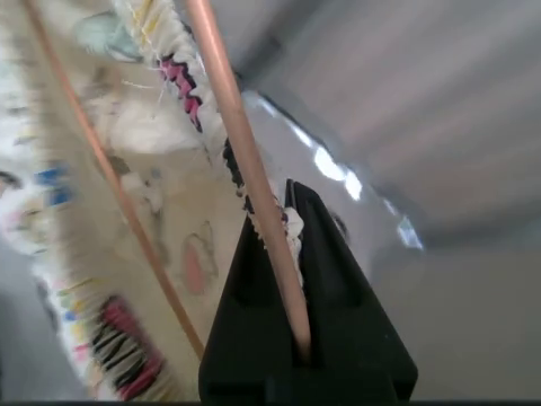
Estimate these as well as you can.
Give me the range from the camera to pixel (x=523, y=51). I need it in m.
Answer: approximately 1.04 m
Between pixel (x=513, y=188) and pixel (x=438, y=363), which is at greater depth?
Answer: pixel (x=513, y=188)
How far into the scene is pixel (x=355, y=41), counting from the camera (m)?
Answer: approximately 1.19 m
